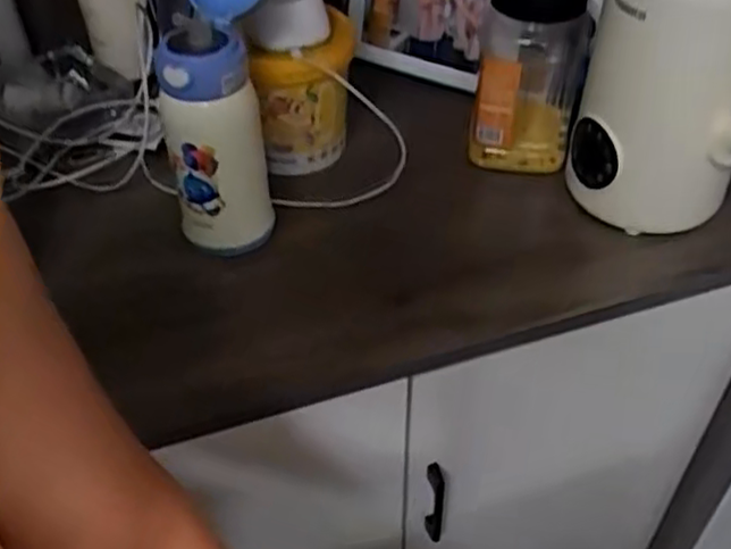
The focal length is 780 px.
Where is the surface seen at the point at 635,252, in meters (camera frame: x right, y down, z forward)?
(0.249, -0.019, 0.722)

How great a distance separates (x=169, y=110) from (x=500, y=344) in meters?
0.34

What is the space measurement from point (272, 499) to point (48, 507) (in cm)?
40.3

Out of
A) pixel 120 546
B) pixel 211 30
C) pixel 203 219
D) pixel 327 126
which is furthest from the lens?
pixel 327 126

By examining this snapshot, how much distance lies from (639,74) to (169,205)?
0.46m

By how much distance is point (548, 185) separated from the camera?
0.80 meters

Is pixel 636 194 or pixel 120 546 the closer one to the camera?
pixel 120 546

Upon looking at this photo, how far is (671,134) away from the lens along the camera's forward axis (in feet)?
2.31

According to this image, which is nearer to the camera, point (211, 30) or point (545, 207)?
point (211, 30)

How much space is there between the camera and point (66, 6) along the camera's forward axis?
0.89 metres

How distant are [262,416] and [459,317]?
0.18 meters

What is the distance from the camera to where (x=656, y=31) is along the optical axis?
0.63 m

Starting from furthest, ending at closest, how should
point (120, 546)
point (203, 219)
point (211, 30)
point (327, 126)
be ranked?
point (327, 126) > point (203, 219) > point (211, 30) > point (120, 546)

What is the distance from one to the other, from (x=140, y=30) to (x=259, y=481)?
0.49 meters

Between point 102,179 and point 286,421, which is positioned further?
point 102,179

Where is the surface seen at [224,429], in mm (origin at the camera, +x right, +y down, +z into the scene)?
(-110, 121, 606)

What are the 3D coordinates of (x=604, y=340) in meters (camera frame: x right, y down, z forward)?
(0.208, 0.058, 0.677)

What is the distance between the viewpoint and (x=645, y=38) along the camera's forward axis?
0.65 meters

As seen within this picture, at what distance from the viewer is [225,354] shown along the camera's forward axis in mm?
640

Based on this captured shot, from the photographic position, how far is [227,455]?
0.63m

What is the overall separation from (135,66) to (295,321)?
0.38m

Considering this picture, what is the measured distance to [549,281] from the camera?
2.290 ft

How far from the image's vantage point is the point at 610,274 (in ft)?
2.27
